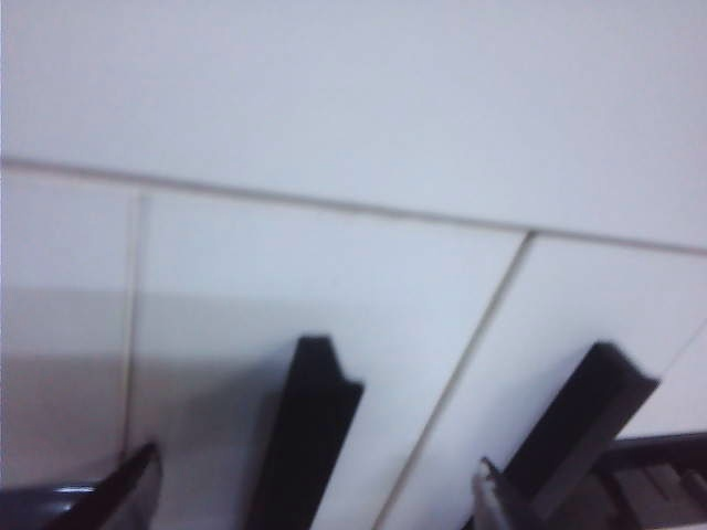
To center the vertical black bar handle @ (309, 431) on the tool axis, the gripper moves 1 millimetre left and 7 millimetres up.
